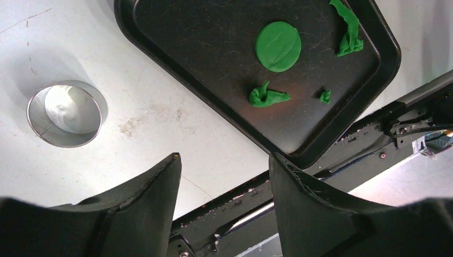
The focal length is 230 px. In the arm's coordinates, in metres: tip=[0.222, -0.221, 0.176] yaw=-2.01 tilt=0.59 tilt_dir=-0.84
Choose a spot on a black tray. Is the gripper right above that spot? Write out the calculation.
Black tray: pixel (195, 34)
Going straight down, the gripper lands at: (193, 100)
Error right in the image ≈ 0.007 m
Error up in the image ≈ 0.081 m
Image right, in the arm's axes = (cos(yaw), sin(yaw)) = (cos(-2.01), sin(-2.01)) = (-0.425, -0.905)
Image up, in the arm's axes = (-sin(yaw), cos(yaw)) = (0.905, -0.425)
Move = error right × image right + error up × image up = 0.007 × (-0.425, -0.905) + 0.081 × (0.905, -0.425) = (0.070, -0.041) m
Goal = tip + move = (0.222, -0.221) + (0.070, -0.041) = (0.292, -0.262) m
Length of the move = √(0.070² + (-0.041)²) = 0.081 m
Lined up (within 0.02 m)? 0.081 ≥ 0.02, so no
